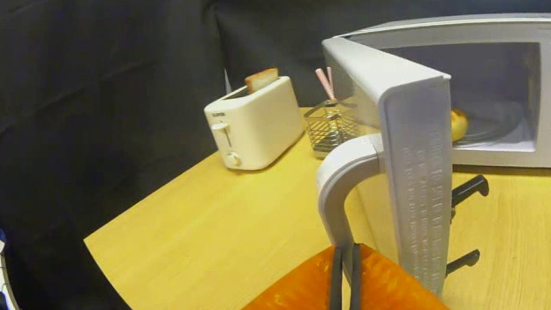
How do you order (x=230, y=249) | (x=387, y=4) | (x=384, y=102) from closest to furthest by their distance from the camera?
(x=384, y=102) → (x=230, y=249) → (x=387, y=4)

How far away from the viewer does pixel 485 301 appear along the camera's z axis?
17.5 cm

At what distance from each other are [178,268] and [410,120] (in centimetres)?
39.2

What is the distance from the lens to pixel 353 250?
0.431ft

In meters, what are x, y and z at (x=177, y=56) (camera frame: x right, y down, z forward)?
(-0.369, -0.379, 0.937)

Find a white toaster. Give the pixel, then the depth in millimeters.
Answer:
(253,123), 550 millimeters

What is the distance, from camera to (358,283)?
0.331 feet

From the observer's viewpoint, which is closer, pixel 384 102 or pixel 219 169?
pixel 384 102

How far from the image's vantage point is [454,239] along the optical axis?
25.9cm

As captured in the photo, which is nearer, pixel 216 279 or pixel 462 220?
pixel 462 220

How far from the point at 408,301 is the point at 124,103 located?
96.9 cm

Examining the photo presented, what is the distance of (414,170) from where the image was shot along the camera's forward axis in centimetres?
9.8

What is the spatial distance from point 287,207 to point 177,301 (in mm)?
233

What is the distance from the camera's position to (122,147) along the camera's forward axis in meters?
0.866

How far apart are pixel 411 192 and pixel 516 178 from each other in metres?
0.327

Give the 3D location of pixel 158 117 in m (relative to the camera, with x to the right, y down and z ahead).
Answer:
(-0.413, -0.138, 0.941)

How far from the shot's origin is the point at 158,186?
3.209 ft

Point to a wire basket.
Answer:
[328,127]

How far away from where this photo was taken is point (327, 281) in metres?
0.107
